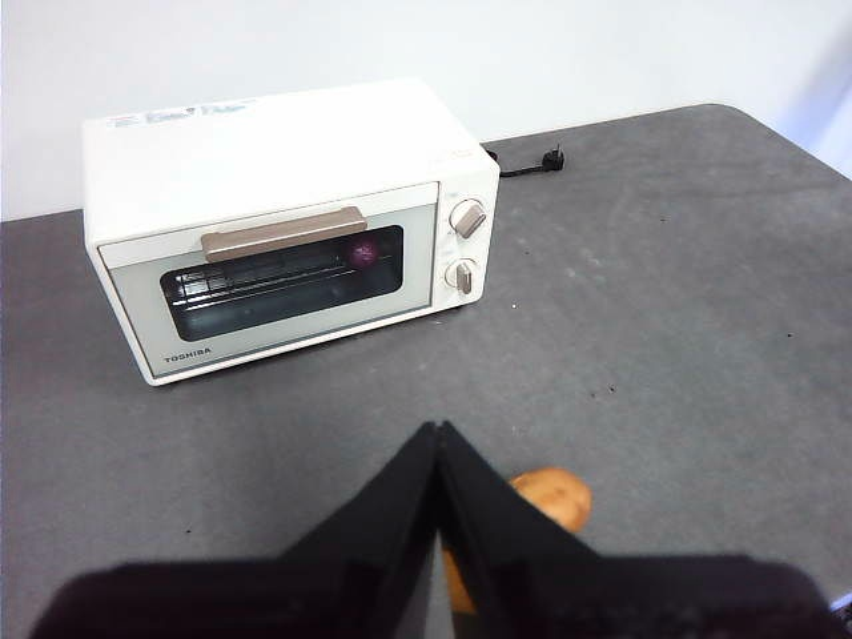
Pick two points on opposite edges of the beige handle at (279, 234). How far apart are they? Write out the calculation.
Actual size: about 13.3 cm
Edges: (204, 249), (365, 218)
Apparent size = sqrt((365 - 204)^2 + (249 - 218)^2) = 164 px
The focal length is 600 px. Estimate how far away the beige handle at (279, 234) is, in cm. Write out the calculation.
Distance from the camera = focal length * actual size / apparent size = 600 * 13.3 / 164 = 48.7 cm
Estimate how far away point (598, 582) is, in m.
0.054
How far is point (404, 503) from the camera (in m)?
0.093
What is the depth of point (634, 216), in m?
0.882
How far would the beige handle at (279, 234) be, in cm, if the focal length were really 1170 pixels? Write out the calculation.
Distance from the camera = focal length * actual size / apparent size = 1170 * 13.3 / 164 = 94.9 cm
